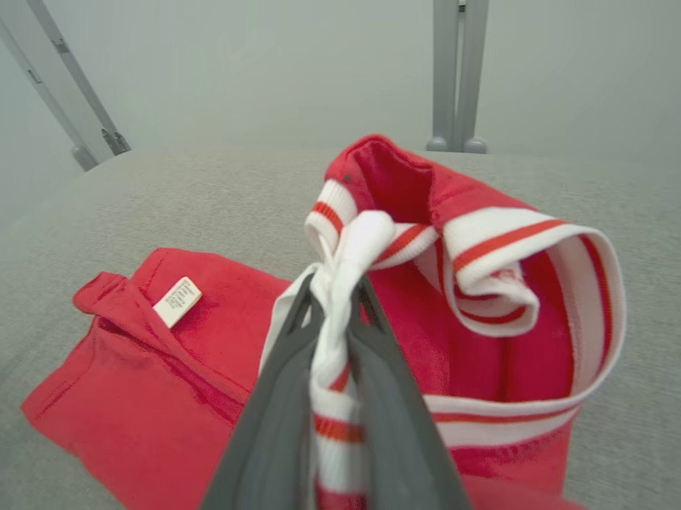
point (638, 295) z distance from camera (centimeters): 22.4
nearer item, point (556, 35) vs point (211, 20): point (556, 35)
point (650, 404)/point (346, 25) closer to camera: point (650, 404)
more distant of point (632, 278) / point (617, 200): point (617, 200)
